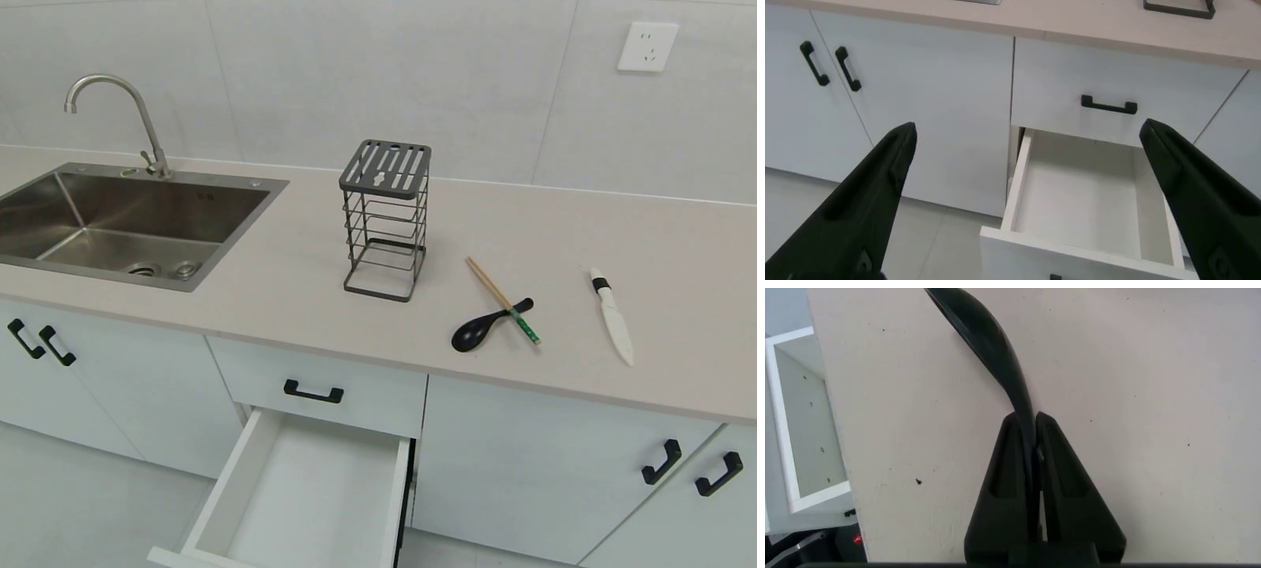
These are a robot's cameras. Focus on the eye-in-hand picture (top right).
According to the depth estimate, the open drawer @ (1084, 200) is seventy-four centimetres from the camera.
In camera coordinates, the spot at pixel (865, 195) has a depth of nine centimetres.
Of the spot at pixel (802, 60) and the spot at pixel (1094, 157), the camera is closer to the spot at pixel (802, 60).
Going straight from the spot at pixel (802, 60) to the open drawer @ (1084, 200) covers seventy-four centimetres.
